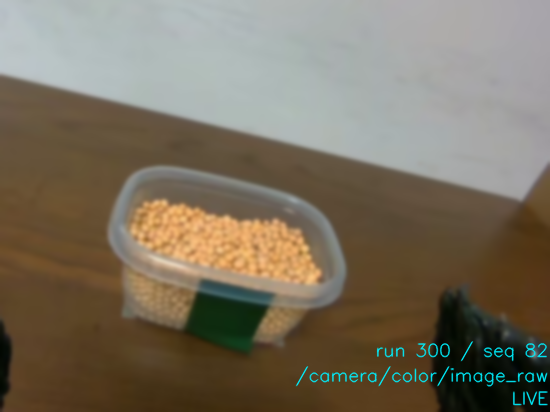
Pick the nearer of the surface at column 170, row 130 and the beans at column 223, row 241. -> It looks like the beans at column 223, row 241 is nearer.
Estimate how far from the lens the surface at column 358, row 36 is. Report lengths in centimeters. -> I'd say 57.7 cm.
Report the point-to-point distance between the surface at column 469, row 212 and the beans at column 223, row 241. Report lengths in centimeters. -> I get 42.2 cm.
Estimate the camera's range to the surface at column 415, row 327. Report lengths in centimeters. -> 37.6 cm, roughly.
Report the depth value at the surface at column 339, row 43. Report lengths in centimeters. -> Approximately 57.8 cm.
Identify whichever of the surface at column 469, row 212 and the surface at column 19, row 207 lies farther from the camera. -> The surface at column 469, row 212 is the farther one.
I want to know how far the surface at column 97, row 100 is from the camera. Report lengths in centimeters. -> About 56.4 cm.
